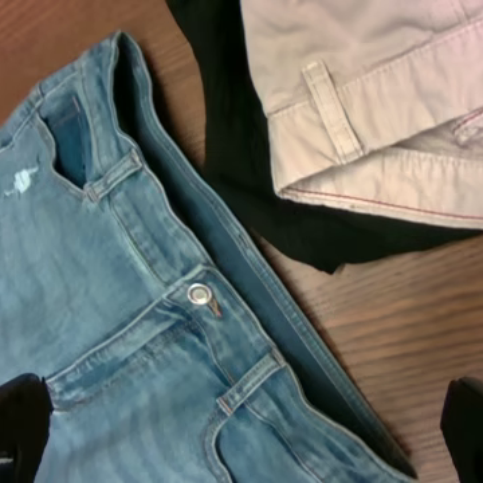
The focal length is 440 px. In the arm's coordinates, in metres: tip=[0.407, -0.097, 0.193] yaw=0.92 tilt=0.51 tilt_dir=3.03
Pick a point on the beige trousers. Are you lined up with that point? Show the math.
Beige trousers: pixel (451, 94)
Going straight down, the gripper lands at: (331, 295)
Offset right in the picture ≈ 0.063 m
Offset up in the picture ≈ 0.106 m
Picture right, in the arm's axes = (cos(yaw), sin(yaw)) = (cos(0.92), sin(0.92)) = (0.606, 0.796)
Picture up, in the arm's axes = (-sin(yaw), cos(yaw)) = (-0.796, 0.606)
Move = offset right · picture right + offset up · picture up = 0.063 · (0.606, 0.796) + 0.106 · (-0.796, 0.606) = (-0.046, 0.114) m
Goal = tip + move = (0.407, -0.097) + (-0.046, 0.114) = (0.361, 0.017) m
Length of the move = √((-0.046)² + 0.114²) = 0.123 m
Lined up (within 0.02 m)? 0.123 ≥ 0.02, so no
